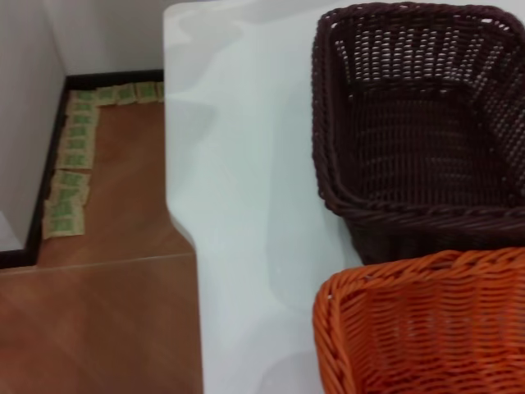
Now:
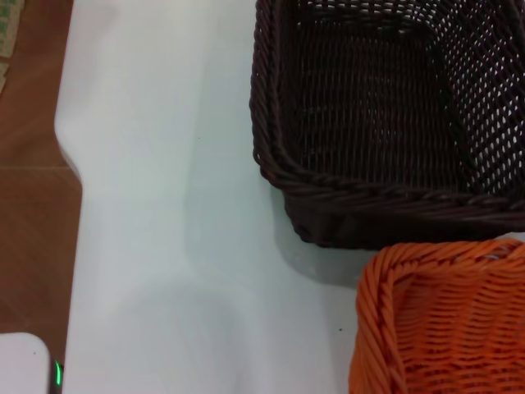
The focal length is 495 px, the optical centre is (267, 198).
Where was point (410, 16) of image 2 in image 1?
[449, 77]
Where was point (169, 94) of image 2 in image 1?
[247, 161]
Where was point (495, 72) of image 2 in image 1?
out of view
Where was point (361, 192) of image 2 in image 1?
[412, 211]
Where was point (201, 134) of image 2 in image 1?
[275, 189]
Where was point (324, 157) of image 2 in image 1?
[383, 199]
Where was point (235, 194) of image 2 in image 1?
[308, 235]
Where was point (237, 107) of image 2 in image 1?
[304, 166]
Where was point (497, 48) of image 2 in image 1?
out of view
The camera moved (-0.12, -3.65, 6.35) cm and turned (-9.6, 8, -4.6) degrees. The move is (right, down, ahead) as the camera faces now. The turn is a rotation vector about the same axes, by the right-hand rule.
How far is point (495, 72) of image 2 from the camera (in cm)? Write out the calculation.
Match in image 1: out of view, so can't triangulate
Estimated depth: about 38.6 cm
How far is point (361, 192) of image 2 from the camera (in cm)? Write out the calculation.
Match in image 1: (412, 211)
Lens distortion: small
Corrected for the turn = (412, 211) rotated by (9.6, -8, 4.6) degrees = (342, 137)
Parallax in y = 137 - 192 = -55 px
Pixels from centre = 137 - 198 = -61 px
Depth = (focal length * move down - pixels from centre * move ahead) / parallax = (495 * (-3.65) - (-61) * 6.35) / (-55) = (-1806.75 - (-387.35)) / (-55) = -1419.4 / (-55) = 25.8 cm
